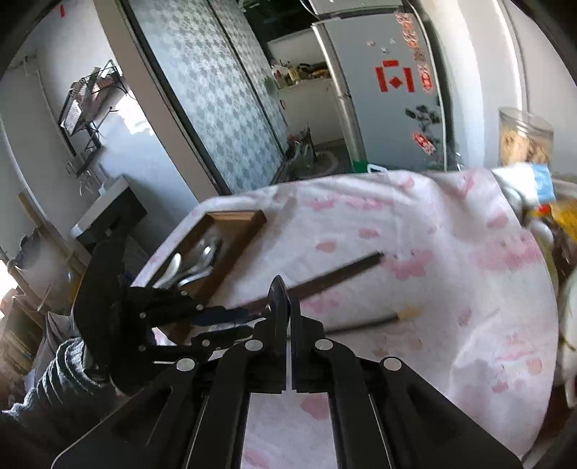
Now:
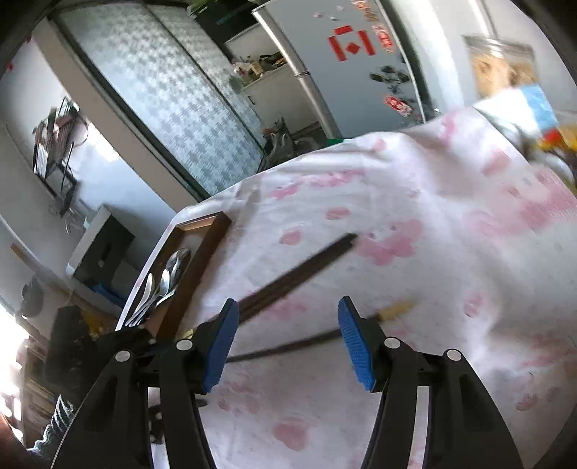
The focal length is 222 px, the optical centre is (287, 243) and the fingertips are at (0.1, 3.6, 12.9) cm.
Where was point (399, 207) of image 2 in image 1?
[418, 238]
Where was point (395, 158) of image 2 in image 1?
[420, 197]
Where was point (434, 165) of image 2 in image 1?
[451, 210]
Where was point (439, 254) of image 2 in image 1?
[444, 278]
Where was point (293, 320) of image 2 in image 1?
[326, 312]
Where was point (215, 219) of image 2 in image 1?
[254, 215]
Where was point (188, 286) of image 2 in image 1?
[221, 271]
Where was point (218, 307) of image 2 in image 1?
[254, 293]
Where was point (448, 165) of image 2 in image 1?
[462, 213]
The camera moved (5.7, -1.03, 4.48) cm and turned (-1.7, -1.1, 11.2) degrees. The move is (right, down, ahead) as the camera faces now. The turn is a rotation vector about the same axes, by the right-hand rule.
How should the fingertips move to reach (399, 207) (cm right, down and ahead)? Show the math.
Match in image 1: (418, 238)
Lens distortion: too large to triangulate
Estimated depth ≈ 20.9 cm
Right of the camera ≈ 11.7 cm
Down from the camera ≈ -3.7 cm
From the fingertips = (right, down, depth) − fingertips = (11.7, -3.7, 20.9) − (0.1, 3.6, 12.9) = (11.6, -7.3, 8.0) cm
Is that point where the fingertips would close? no
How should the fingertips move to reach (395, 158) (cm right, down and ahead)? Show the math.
Match in image 1: (420, 197)
Lens distortion: too large to triangulate
Estimated depth ≈ 25.0 cm
Right of the camera ≈ 14.0 cm
Down from the camera ≈ -11.1 cm
From the fingertips = (right, down, depth) − fingertips = (14.0, -11.1, 25.0) − (0.1, 3.6, 12.9) = (13.9, -14.7, 12.1) cm
Is that point where the fingertips would close? no
